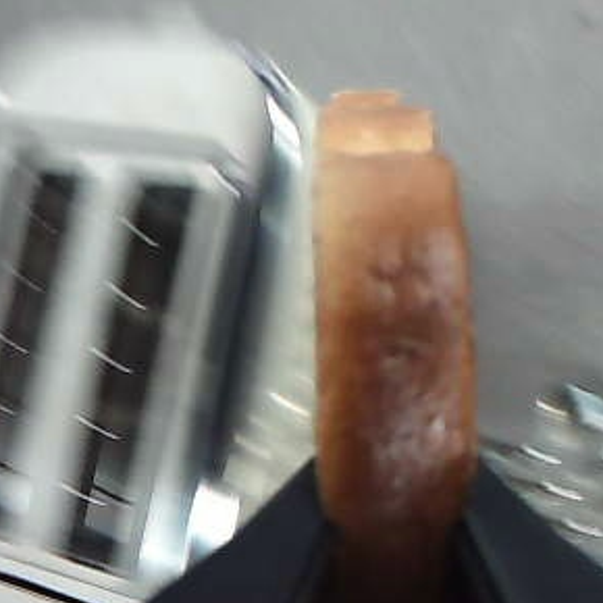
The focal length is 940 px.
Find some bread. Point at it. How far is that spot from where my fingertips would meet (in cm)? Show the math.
Where the fingertips would meet: at (393, 451), depth ≈ 13.3 cm
Bread: at (394, 421), depth ≈ 9.5 cm
Forward = object depth − fingertip depth = 9.5 − 13.3 = -3.8 cm
Right of the fingertips ≈ 0.0 cm
Down from the fingertips ≈ -1.1 cm
Straight-line distance = √(forward² + right² + down²) = √((-3.8)² + 0.0² + (-1.1)²) = 4.0 cm
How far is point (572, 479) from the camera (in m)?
0.45
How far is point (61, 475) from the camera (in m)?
0.34
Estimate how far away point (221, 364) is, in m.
0.33
